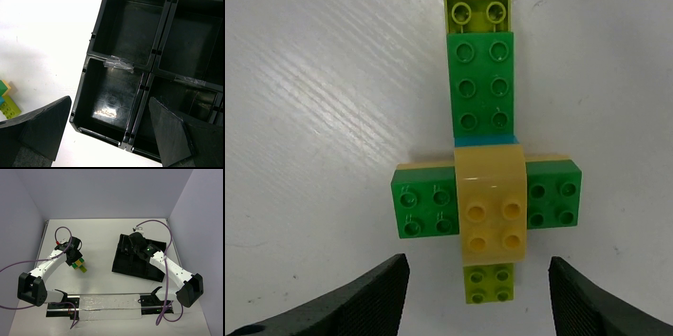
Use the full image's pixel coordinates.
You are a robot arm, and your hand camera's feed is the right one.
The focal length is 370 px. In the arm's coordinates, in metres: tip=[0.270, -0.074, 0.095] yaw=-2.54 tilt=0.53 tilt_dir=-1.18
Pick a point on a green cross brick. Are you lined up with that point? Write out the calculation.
Green cross brick: at (421, 201)
Going straight down, the gripper lands at: (471, 231)
Gap right in the image ≈ -0.024 m
Gap up in the image ≈ 0.011 m
Image right, in the arm's axes = (cos(yaw), sin(yaw)) = (cos(-2.54), sin(-2.54)) = (-0.824, -0.566)
Image up, in the arm's axes = (-sin(yaw), cos(yaw)) = (0.566, -0.824)
Move = gap right × image right + gap up × image up = -0.024 × (-0.824, -0.566) + 0.011 × (0.566, -0.824) = (0.026, 0.005) m
Target = tip + move = (0.270, -0.074) + (0.026, 0.005) = (0.296, -0.069) m
Distance to move = √(0.026² + 0.005²) = 0.026 m
Lined up (within 0.02 m)? 0.026 ≥ 0.02, so no
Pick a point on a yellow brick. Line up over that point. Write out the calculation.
Yellow brick: at (491, 211)
Going straight down, the gripper lands at: (471, 231)
Gap right in the image ≈ 0.010 m
Gap up in the image ≈ 0.010 m
Image right, in the arm's axes = (cos(yaw), sin(yaw)) = (cos(-2.54), sin(-2.54)) = (-0.824, -0.566)
Image up, in the arm's axes = (-sin(yaw), cos(yaw)) = (0.566, -0.824)
Move = gap right × image right + gap up × image up = 0.010 × (-0.824, -0.566) + 0.010 × (0.566, -0.824) = (-0.003, -0.014) m
Target = tip + move = (0.270, -0.074) + (-0.003, -0.014) = (0.267, -0.088) m
Distance to move = √((-0.003)² + (-0.014)²) = 0.014 m
Lined up before the move (within 0.02 m)? 0.014 < 0.02, so yes
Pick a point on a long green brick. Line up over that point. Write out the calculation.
Long green brick: at (481, 83)
Going straight down, the gripper lands at: (471, 231)
Gap right in the image ≈ 0.007 m
Gap up in the image ≈ 0.067 m
Image right, in the arm's axes = (cos(yaw), sin(yaw)) = (cos(-2.54), sin(-2.54)) = (-0.824, -0.566)
Image up, in the arm's axes = (-sin(yaw), cos(yaw)) = (0.566, -0.824)
Move = gap right × image right + gap up × image up = 0.007 × (-0.824, -0.566) + 0.067 × (0.566, -0.824) = (0.032, -0.059) m
Target = tip + move = (0.270, -0.074) + (0.032, -0.059) = (0.302, -0.133) m
Distance to move = √(0.032² + (-0.059)²) = 0.067 m
Lined up before the move (within 0.02 m)? 0.067 ≥ 0.02, so no
